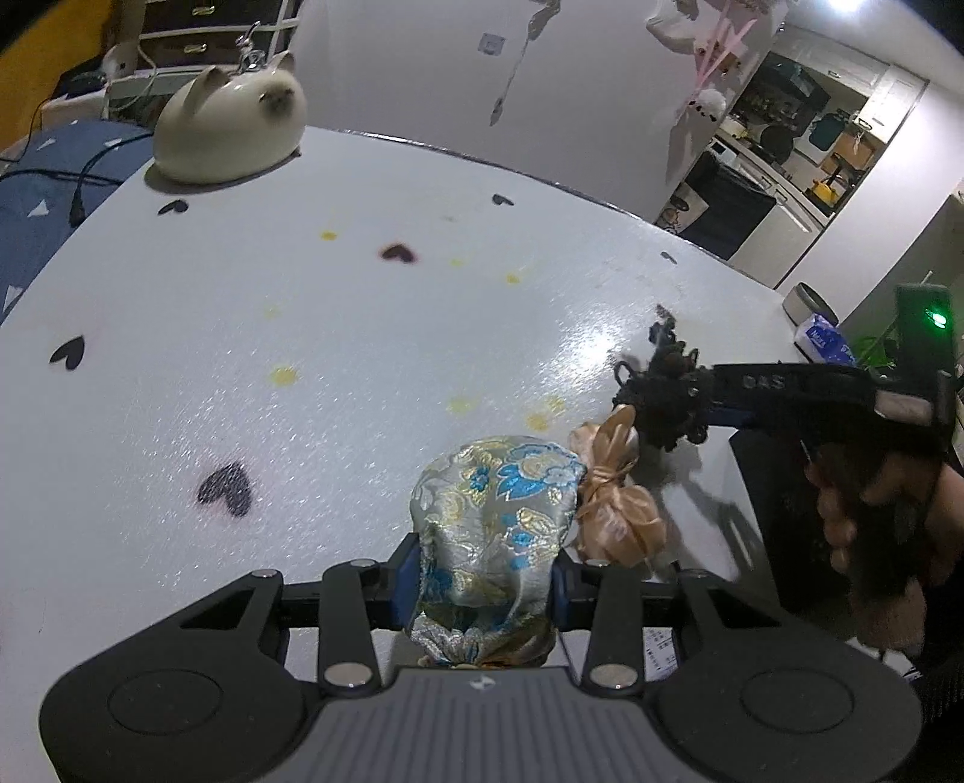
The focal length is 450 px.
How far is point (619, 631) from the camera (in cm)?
7.3
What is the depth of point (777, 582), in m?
0.29
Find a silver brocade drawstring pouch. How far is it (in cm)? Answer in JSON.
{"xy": [493, 506], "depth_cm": 13.6}
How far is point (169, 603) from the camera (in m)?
0.16
